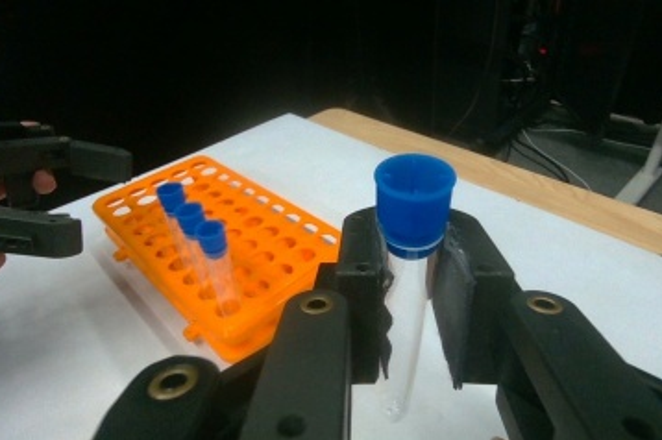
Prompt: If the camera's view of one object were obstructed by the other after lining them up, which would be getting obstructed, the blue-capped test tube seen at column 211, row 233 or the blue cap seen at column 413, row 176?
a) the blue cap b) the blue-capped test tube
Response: b

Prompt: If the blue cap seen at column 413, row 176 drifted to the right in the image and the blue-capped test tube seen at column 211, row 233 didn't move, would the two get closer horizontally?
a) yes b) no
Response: b

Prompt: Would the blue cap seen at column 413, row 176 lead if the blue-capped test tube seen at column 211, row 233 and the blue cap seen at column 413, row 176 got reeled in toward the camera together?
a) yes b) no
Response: a

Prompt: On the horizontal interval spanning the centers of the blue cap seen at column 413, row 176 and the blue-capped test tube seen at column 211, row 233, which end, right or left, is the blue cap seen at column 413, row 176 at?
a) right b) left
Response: a

